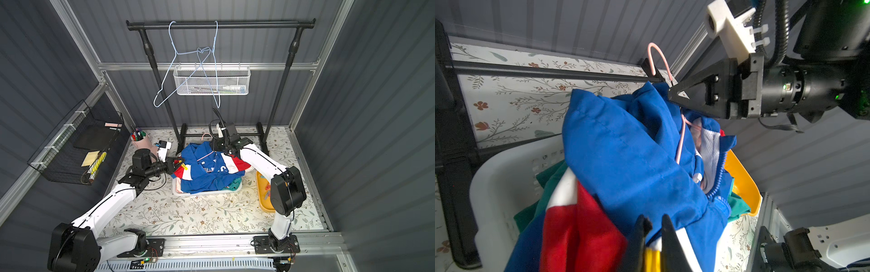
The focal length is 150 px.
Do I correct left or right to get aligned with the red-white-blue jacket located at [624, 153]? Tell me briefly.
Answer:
Left, as far as I can tell.
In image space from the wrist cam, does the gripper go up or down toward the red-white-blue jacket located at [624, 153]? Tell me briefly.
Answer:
Go up to aim at the red-white-blue jacket located at [624, 153].
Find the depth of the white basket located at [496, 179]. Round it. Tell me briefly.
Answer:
0.14 m from the camera.
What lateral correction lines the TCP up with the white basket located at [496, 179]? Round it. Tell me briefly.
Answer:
Estimate: 0.15 m to the left.
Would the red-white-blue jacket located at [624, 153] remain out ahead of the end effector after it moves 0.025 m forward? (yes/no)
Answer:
yes
